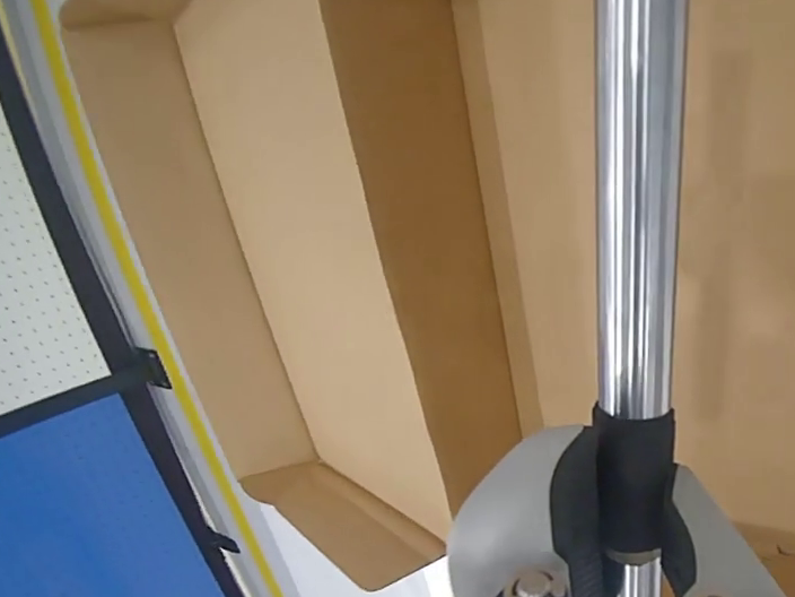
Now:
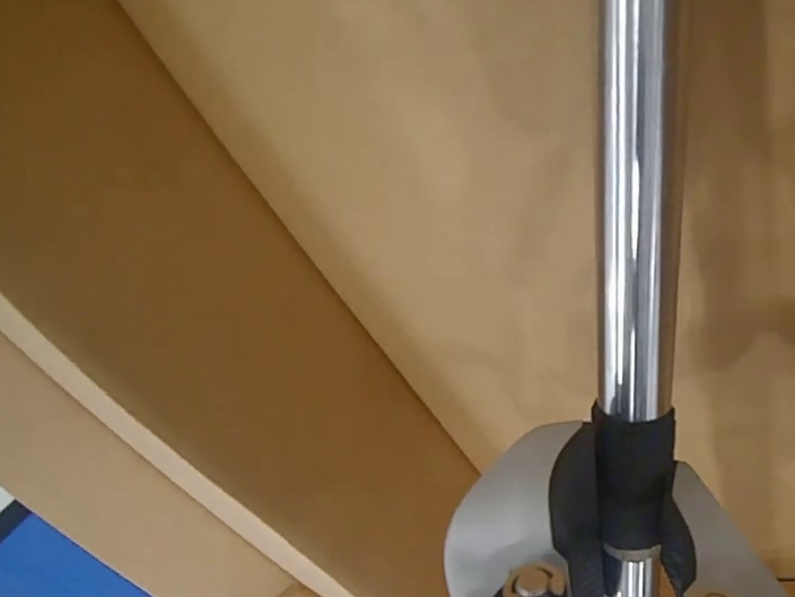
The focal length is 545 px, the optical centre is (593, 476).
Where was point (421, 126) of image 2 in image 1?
[552, 137]
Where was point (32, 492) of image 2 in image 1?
[186, 304]
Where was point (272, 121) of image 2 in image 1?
[473, 116]
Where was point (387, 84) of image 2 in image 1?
[543, 112]
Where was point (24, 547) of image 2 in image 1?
[17, 455]
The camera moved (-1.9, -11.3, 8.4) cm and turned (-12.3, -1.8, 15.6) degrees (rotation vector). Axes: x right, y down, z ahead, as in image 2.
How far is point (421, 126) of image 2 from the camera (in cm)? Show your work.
In image 1: (552, 137)
Lens distortion: too large to triangulate
Depth ≈ 12.7 cm
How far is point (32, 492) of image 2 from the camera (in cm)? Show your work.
In image 1: (186, 304)
Lens distortion: too large to triangulate
Depth ≈ 23.2 cm
